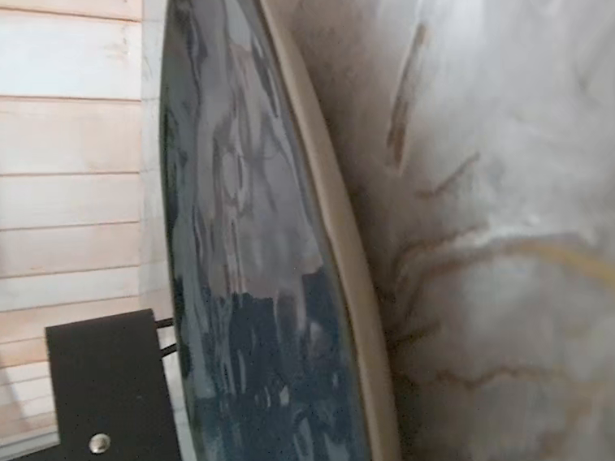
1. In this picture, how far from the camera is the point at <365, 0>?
The point at <365, 0> sits about 10.1 cm away.
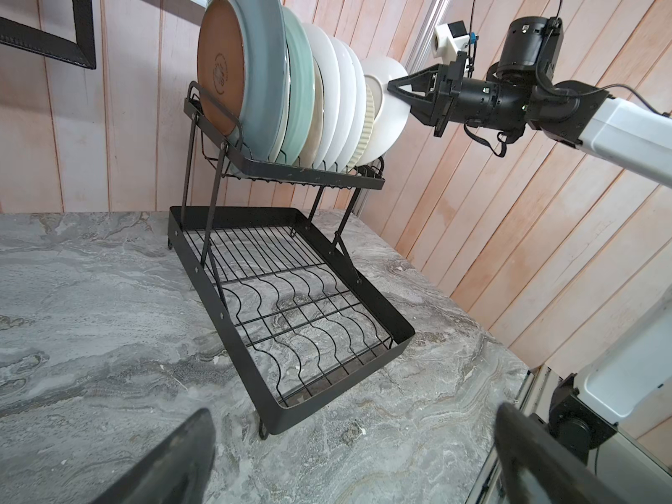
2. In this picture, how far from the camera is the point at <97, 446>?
The point at <97, 446> sits about 28.7 cm away.
